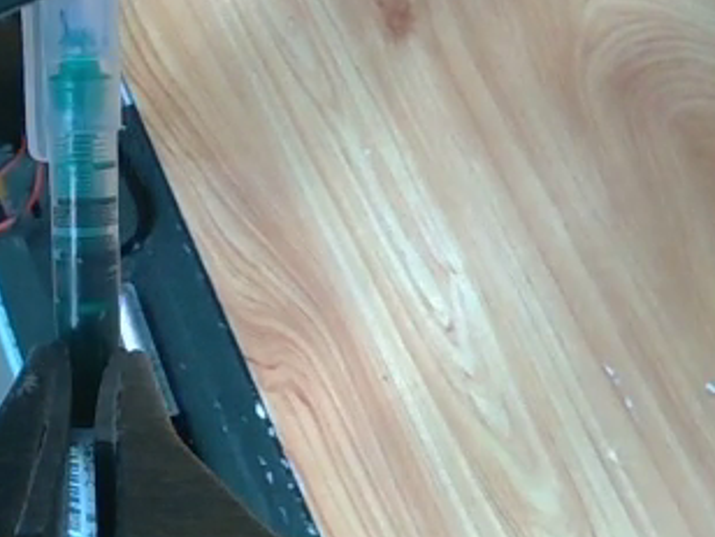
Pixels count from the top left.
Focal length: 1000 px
**Which is farther away in this picture, the surface at (165,29) or the surface at (421,184)?
(1) the surface at (421,184)
(2) the surface at (165,29)**
2

**How far does the surface at (224,75) sit from the surface at (421,184)?
(1) 4 cm
(2) 9 cm**
2

**What's the as-the-crow-flies distance from the surface at (627,289) to the surface at (22,296)?
(1) 15 cm
(2) 48 cm
(3) 85 cm
(4) 27 cm**
4

**Which one is more distant from the lens: the surface at (495,505) or the surface at (200,477)?
(1) the surface at (495,505)
(2) the surface at (200,477)**
1

**Guess how far the surface at (224,75) is from the lens.
(1) 21 cm
(2) 37 cm
(3) 6 cm
(4) 11 cm**
2

**What's the depth to the surface at (627,289)?
(1) 42 cm
(2) 29 cm**
2

**For this image, determine the depth of the surface at (22,296).
(1) 94 cm
(2) 44 cm
(3) 21 cm**
2

**Measure how far the surface at (495,505) and the surface at (165,29) are from each other.
(1) 21 cm
(2) 62 cm
(3) 36 cm
(4) 105 cm**
1

